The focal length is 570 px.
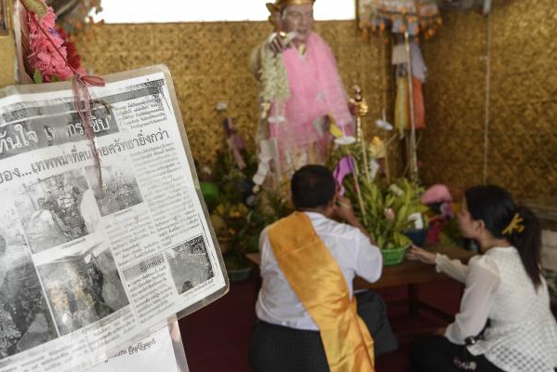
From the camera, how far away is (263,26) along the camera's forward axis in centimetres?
612

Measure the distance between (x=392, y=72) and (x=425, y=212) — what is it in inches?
133

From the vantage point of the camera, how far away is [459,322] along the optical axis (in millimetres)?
2221

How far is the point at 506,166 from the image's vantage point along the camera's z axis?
5.15m

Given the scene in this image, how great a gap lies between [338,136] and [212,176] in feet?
8.86

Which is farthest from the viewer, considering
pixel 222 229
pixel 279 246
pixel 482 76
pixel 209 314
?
pixel 482 76

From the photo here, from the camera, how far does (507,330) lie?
2.21 m

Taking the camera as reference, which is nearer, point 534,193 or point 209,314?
point 209,314

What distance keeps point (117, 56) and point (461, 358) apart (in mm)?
4540

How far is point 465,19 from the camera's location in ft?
18.2

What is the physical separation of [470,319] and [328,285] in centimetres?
54

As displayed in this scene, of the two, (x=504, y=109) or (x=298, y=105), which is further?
(x=504, y=109)

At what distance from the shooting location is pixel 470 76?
18.2 ft

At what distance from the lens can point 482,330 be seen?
2.28m

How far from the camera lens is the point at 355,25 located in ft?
20.9

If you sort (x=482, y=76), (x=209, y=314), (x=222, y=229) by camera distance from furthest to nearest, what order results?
(x=482, y=76)
(x=222, y=229)
(x=209, y=314)

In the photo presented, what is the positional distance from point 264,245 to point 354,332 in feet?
1.53

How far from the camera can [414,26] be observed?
5761mm

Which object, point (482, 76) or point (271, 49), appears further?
point (482, 76)

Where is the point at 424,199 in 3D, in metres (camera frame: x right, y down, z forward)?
(1.04, 0.10, 4.30)

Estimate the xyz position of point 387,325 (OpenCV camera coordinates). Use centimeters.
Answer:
(48, 63, 260)

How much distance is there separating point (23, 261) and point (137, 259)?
0.14 metres

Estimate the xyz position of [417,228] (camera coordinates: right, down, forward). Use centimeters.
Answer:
(69, 22, 302)
